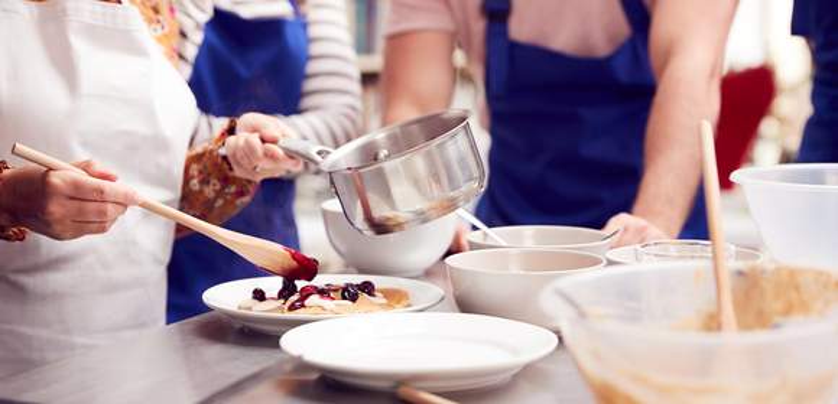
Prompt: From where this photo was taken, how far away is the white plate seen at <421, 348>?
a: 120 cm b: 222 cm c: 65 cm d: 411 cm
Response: a: 120 cm

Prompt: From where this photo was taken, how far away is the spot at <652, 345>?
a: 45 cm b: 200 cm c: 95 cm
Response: c: 95 cm

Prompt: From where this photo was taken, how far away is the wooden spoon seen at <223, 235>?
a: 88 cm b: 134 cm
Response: b: 134 cm

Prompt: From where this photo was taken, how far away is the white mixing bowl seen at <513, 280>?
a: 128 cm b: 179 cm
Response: a: 128 cm

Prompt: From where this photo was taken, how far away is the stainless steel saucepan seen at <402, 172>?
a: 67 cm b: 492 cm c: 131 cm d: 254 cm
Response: c: 131 cm

